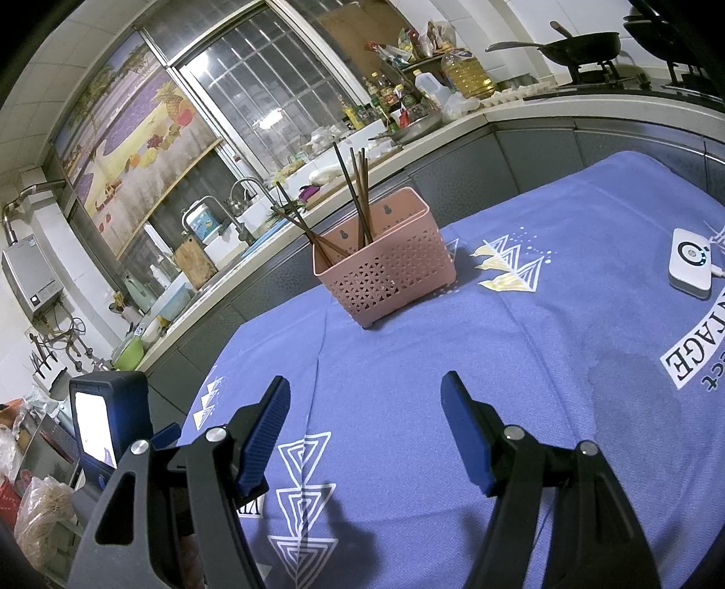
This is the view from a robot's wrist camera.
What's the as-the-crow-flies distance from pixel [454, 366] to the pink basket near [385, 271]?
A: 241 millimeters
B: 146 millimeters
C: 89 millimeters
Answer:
B
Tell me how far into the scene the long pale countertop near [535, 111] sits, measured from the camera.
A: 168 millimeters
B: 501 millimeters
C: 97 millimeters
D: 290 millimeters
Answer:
B
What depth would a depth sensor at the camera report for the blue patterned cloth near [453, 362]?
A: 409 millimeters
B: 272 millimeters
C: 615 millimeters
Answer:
B
